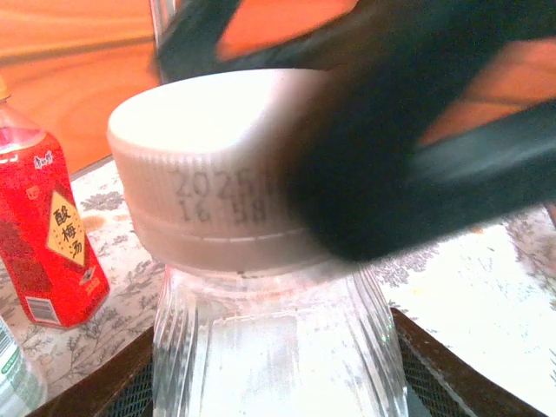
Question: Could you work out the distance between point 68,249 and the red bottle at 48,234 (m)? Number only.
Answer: 0.024

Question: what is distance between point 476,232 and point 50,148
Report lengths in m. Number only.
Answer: 0.483

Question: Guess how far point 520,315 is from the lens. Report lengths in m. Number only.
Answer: 0.333

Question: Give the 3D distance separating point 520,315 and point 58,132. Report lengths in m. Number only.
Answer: 0.690

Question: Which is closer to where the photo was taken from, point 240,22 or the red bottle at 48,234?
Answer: red bottle at 48,234

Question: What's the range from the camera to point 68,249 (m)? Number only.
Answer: 0.279

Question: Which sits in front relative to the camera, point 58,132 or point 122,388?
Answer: point 122,388

